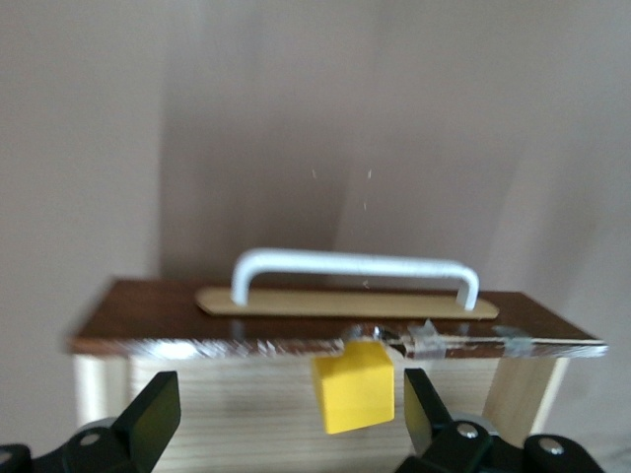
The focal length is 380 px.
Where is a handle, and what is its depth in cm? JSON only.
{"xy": [355, 264], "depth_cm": 23.2}
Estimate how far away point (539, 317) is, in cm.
27.6
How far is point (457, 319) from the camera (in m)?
0.258
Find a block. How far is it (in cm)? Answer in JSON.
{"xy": [355, 386], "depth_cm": 23.4}
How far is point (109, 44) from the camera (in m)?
0.286
